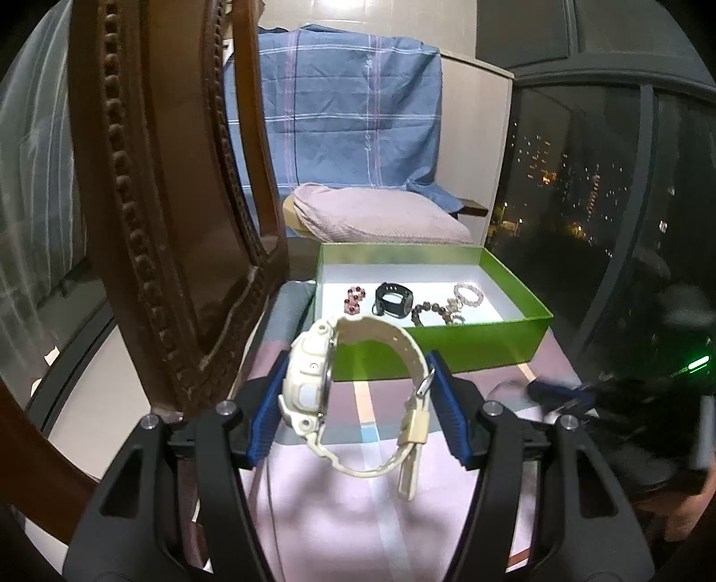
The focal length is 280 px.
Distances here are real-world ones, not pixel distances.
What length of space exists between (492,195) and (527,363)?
1.092m

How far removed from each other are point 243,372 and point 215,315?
6.7 centimetres

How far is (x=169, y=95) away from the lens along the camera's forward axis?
0.380 feet

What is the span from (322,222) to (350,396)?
33.3cm

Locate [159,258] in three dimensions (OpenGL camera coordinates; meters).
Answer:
(-0.110, 0.014, -0.123)

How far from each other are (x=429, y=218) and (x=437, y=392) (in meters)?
0.492

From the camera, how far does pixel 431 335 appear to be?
9.85 inches

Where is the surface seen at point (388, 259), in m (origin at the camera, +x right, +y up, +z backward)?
(0.048, 0.039, -0.429)

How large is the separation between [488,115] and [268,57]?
3.145ft

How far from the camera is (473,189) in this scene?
1136 millimetres

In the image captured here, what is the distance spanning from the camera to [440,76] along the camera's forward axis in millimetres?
848

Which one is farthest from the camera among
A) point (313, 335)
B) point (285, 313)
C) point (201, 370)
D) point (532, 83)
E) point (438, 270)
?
point (532, 83)

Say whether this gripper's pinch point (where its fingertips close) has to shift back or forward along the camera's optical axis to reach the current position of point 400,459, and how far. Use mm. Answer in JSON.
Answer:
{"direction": "back", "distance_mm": 40}

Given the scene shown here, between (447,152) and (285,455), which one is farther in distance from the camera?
(447,152)

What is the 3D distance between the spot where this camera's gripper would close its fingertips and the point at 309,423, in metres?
0.051

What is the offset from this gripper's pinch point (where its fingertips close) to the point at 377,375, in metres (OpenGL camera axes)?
(0.020, -0.060, -0.144)

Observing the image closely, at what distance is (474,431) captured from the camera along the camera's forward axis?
67 mm

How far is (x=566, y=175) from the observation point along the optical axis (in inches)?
28.82

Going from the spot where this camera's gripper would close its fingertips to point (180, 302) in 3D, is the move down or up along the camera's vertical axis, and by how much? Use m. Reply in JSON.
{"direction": "up", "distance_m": 0.023}

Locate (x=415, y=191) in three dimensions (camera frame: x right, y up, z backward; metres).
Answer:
(0.218, 0.351, -0.992)

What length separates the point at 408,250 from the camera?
42.4 cm

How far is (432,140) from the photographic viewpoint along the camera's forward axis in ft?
3.196

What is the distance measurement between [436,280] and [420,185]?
719mm

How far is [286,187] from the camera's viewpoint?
0.891m

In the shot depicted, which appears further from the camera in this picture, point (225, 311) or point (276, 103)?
point (276, 103)

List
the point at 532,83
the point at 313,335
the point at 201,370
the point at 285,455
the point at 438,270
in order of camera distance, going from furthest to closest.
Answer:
the point at 532,83
the point at 438,270
the point at 285,455
the point at 201,370
the point at 313,335

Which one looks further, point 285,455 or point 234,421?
point 285,455
